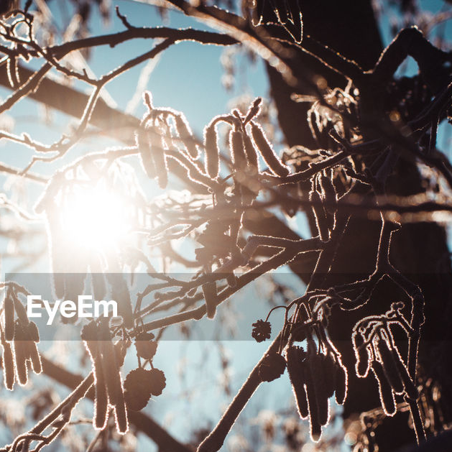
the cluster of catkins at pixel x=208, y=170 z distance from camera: 30 centimetres.
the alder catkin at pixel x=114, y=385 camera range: 26 centimetres.
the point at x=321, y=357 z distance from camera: 26 centimetres.
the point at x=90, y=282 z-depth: 26 centimetres.
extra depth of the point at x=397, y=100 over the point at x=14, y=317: 13 centimetres.
